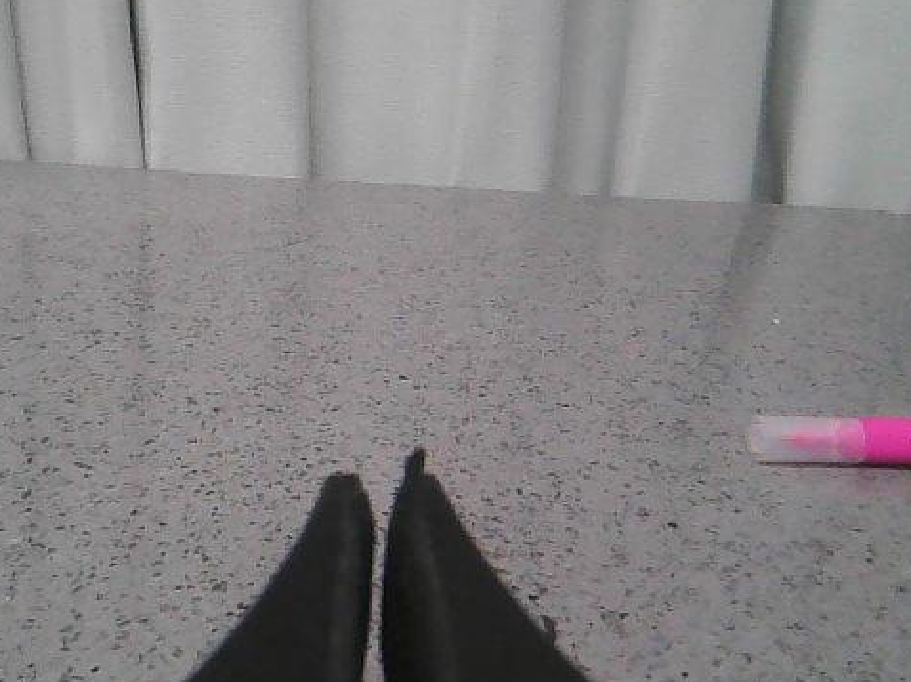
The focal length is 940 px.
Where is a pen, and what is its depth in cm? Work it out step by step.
Position in the image: (881, 442)
Edges: (870, 464), (871, 416)
Size in the image = sqrt((871 - 870)**2 + (464 - 416)**2) = 48 px
True size ~ 1.6 cm
Distance from the camera = focal length * true size / size in the image = 940 * 1.6 / 48 = 31.3 cm
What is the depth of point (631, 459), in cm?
31.5
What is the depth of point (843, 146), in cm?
60.8
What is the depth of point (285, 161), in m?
0.608
